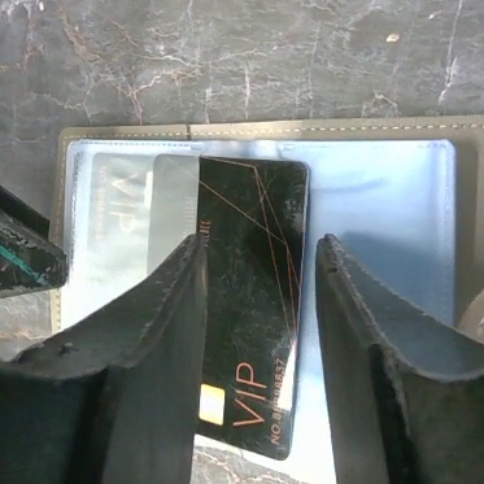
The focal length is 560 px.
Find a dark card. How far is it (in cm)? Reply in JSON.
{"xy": [252, 193], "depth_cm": 16.2}
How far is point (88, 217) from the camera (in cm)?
18.9
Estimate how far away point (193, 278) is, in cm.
11.8
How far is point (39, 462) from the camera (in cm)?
4.8
